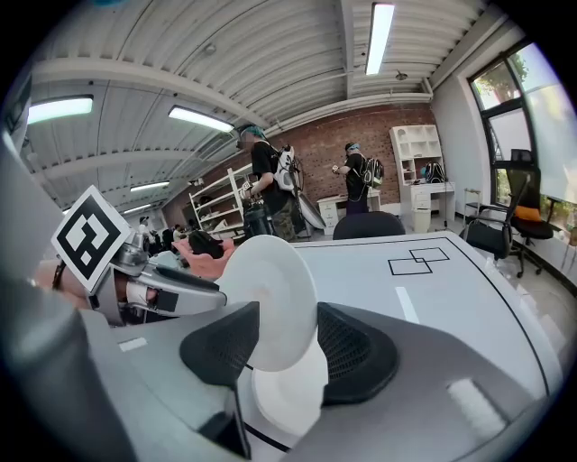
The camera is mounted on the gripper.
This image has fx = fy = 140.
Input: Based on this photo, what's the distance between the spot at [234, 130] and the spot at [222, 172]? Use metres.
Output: From the spot at [234, 130] to the spot at [222, 172] it is 1.50 m.
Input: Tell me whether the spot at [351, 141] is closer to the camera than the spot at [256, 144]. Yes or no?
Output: No
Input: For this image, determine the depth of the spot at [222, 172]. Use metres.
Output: The estimated depth of the spot at [222, 172] from the camera is 3.73 m.
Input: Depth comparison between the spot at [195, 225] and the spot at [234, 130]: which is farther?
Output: Between the spot at [195, 225] and the spot at [234, 130], the greater distance from the camera belongs to the spot at [195, 225].
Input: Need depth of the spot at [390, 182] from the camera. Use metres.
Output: The camera sees the spot at [390, 182] at a depth of 2.40 m.
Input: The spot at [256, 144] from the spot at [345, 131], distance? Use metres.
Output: The estimated distance from the spot at [345, 131] to the spot at [256, 144] is 2.43 m.
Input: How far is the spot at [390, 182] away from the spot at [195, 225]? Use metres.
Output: Going straight from the spot at [390, 182] to the spot at [195, 225] covers 6.10 m.
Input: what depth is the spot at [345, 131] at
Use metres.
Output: Looking through the camera, the spot at [345, 131] is about 2.36 m away.
